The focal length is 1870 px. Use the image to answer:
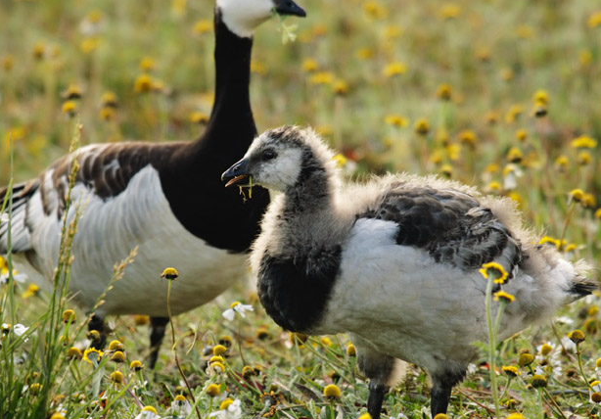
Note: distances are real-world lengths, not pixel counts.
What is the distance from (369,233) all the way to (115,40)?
39.3 feet

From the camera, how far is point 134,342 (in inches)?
437

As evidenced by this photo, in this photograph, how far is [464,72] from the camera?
1819cm

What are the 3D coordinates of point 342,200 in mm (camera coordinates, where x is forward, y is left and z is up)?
(8125, -180, 40)

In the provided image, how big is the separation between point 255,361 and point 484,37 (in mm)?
9396

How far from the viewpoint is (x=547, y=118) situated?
1535cm

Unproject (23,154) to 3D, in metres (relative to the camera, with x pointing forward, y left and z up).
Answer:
(15.92, 2.35, 0.47)

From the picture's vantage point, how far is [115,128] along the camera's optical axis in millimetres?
14894

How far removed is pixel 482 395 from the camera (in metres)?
8.92

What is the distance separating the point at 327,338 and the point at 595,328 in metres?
1.44

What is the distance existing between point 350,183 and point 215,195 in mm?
968

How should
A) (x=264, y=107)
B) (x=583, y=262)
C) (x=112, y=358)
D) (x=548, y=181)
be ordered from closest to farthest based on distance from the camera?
1. (x=112, y=358)
2. (x=583, y=262)
3. (x=548, y=181)
4. (x=264, y=107)

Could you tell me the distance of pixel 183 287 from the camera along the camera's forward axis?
983cm

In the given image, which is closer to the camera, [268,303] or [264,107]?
[268,303]

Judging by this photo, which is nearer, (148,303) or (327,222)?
(327,222)

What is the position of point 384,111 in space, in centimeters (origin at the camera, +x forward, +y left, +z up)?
(1636, -73, 86)

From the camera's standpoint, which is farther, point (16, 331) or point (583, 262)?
point (583, 262)

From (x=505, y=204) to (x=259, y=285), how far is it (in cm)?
135

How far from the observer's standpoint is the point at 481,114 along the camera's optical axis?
1604cm

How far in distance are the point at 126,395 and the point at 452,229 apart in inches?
64.8

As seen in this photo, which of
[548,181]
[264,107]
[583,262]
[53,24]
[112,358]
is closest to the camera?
[112,358]

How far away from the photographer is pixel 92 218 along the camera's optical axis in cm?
1018

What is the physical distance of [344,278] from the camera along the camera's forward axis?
288 inches
